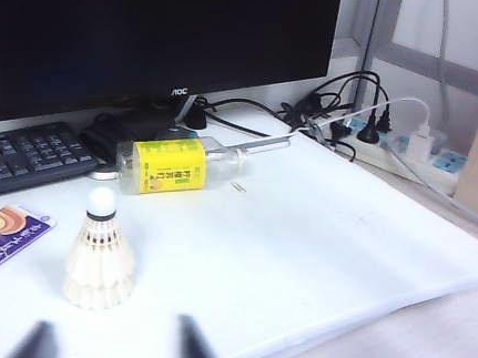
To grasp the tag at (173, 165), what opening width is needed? 0.081 metres
